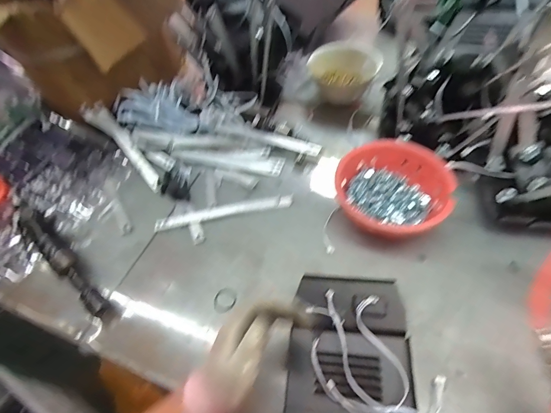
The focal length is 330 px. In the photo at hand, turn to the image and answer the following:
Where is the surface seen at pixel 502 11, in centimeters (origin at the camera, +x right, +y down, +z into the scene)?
(41.8, -35.8, 60.2)

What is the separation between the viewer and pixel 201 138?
2.226ft

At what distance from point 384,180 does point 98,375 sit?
3.422 ft

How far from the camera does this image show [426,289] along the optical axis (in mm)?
477

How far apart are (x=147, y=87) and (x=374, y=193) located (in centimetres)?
51.7

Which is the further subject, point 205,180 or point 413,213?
point 205,180

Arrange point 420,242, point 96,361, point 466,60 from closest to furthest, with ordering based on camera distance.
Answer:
point 420,242, point 466,60, point 96,361

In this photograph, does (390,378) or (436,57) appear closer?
(390,378)

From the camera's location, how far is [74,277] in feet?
1.68

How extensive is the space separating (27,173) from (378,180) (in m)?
0.69

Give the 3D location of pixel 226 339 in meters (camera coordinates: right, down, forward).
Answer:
(-0.047, 0.128, 0.312)

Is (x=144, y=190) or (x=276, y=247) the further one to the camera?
(x=144, y=190)

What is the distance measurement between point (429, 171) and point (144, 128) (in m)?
0.56

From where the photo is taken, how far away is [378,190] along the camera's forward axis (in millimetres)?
554

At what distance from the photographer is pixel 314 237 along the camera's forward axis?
0.53 metres

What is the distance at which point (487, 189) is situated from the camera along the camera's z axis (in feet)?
1.78

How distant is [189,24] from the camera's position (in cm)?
70.4

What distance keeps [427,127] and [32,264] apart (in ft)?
2.37

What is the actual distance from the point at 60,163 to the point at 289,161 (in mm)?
480

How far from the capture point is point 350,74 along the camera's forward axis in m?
0.75

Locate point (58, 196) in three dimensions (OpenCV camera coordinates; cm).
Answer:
(-42.3, -1.8, 63.8)

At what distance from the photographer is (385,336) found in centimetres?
42.9

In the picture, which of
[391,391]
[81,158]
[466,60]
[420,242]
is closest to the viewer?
[391,391]
